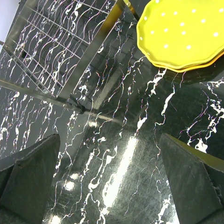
Q1. From the jaws, how far left or right is the green plates near 193,30, in cm? Roughly is fine.
A1. right 16

Q2. How far are the fingers' ends from the rack leg near 86,65, in cm? Roughly is fine. Number only.
A2. 29

Q3. How much further along its pointing direction must the tool tip go to reach the level of the green plates near 193,30, in cm? Roughly is fine. Number only.
A3. 25

